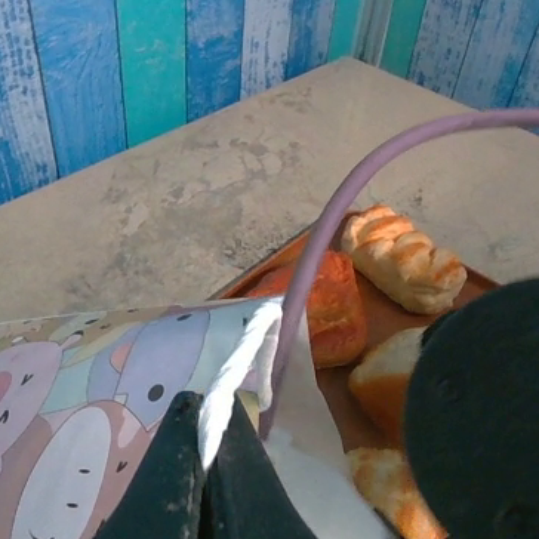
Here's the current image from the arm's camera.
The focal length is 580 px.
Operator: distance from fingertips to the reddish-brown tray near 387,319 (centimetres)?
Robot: About 42.2 cm straight-line.
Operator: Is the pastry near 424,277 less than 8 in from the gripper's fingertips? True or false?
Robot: false
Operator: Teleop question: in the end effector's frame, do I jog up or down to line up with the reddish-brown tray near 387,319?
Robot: You'd move down.
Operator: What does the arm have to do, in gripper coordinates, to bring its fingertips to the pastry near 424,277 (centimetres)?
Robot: Move the gripper 17.9 cm to the right, 18.2 cm down and 32.8 cm forward.
